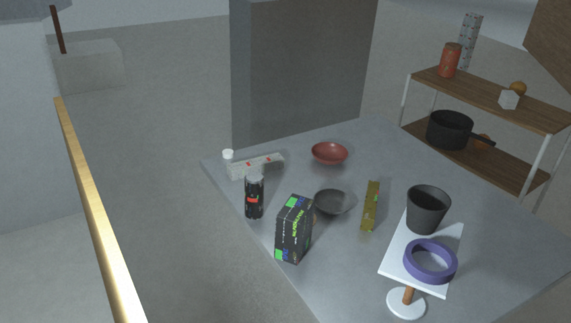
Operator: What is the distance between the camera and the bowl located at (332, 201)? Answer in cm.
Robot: Approximately 130 centimetres.
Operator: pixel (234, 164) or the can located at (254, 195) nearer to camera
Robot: Closer: the can located at (254, 195)
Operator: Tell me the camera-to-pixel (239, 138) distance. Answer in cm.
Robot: 271 centimetres, roughly.
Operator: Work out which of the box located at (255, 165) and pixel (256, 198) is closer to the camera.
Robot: Pixel (256, 198) is nearer.
